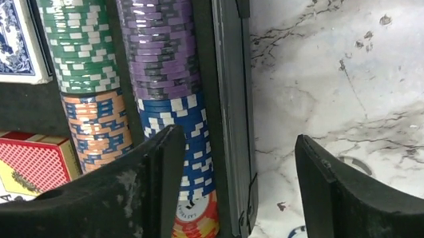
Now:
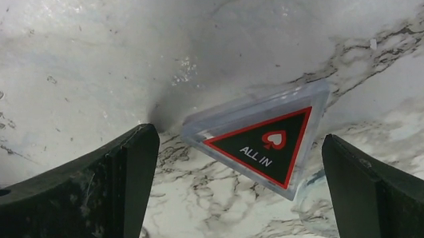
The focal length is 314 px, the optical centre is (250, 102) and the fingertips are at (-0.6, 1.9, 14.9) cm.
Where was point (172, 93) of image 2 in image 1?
out of view
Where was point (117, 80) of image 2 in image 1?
out of view
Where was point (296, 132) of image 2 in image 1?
out of view
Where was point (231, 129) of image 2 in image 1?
out of view
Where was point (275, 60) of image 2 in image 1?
out of view
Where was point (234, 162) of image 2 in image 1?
out of view
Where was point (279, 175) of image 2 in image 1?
out of view
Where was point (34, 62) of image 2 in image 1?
out of view
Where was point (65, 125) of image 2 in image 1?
[409, 67]
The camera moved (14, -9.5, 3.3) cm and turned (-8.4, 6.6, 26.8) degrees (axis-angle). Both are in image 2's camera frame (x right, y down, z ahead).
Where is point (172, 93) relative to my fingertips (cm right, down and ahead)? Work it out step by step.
In image 1: out of view, so can't triangulate
Depth ~ 14.4 cm
Right of the camera = (x - centre x) * depth / focal length = (172 - 250) * 14.4 / 314 = -3.6 cm
Down from the camera = (y - centre y) * depth / focal length = (93 - 102) * 14.4 / 314 = -0.4 cm
From the fingertips = (right, down, depth) - fingertips = (-3.6, -0.4, 14.4) - (-0.6, 1.9, 14.9) = (-3.0, -2.3, -0.5) cm
Would closing now pinch that exact spot? no
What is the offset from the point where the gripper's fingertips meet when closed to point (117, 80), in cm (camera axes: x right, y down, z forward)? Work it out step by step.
In image 1: out of view, so can't triangulate
Depth ~ 13.9 cm
Right of the camera = (x - centre x) * depth / focal length = (117 - 250) * 13.9 / 314 = -5.9 cm
Down from the camera = (y - centre y) * depth / focal length = (80 - 102) * 13.9 / 314 = -1.0 cm
From the fingertips = (right, down, depth) - fingertips = (-5.9, -1.0, 13.9) - (-0.6, 1.9, 14.9) = (-5.3, -2.9, -1.0) cm
Would closing now pinch that exact spot? no
